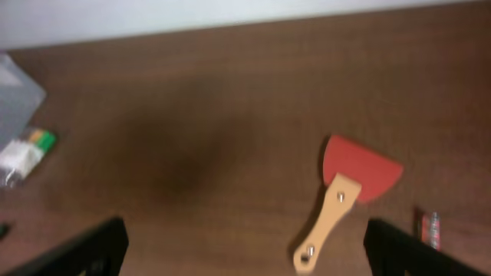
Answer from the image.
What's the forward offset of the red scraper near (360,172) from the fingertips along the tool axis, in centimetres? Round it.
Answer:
Roughly 21 cm.
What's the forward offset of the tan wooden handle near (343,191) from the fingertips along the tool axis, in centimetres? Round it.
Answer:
Roughly 19 cm.
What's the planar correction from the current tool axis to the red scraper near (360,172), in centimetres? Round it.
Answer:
In the gripper's frame, pointing the fingers straight at the red scraper near (360,172) calls for a shift of 15 cm to the right and 11 cm down.
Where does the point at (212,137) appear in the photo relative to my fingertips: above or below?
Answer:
The point at (212,137) appears above the fingertips in the photo.
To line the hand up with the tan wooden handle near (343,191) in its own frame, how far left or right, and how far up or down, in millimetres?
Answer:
It's 126 mm to the right and 122 mm down.
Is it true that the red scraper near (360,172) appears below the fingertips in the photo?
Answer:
No.
